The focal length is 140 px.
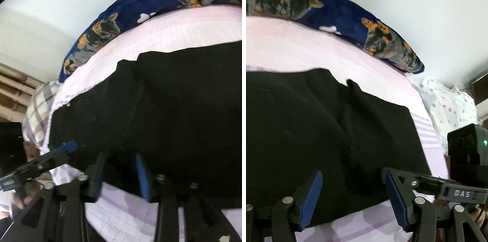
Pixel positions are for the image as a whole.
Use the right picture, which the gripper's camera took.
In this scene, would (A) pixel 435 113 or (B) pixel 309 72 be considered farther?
(A) pixel 435 113

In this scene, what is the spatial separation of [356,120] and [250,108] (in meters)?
0.17

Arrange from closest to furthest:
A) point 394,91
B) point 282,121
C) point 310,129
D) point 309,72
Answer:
point 282,121
point 310,129
point 309,72
point 394,91

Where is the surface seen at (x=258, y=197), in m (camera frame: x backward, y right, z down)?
(-0.093, -0.104, 0.072)

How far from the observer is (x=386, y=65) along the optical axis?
22.52 inches

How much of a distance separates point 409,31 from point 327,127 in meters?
0.66

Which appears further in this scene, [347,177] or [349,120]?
[349,120]

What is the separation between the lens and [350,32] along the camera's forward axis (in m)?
0.39

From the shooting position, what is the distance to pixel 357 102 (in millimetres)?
262

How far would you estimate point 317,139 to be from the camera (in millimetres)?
181

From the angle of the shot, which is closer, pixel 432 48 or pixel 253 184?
pixel 253 184

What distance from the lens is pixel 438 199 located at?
11.4 cm

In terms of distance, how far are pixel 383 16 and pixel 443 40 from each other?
42.9 cm

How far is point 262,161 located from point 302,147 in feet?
0.18

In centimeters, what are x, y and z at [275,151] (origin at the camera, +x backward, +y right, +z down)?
(-13.2, -10.2, 3.2)

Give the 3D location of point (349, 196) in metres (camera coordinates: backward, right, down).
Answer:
(-0.166, -0.021, 0.099)

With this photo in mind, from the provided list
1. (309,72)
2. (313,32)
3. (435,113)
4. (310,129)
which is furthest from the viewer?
(435,113)

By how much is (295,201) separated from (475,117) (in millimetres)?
1599

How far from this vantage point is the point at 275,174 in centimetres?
11.9

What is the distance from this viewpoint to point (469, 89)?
129.2 cm

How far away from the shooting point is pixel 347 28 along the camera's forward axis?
1.207 feet

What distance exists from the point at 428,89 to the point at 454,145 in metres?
0.84

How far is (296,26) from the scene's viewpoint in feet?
0.95
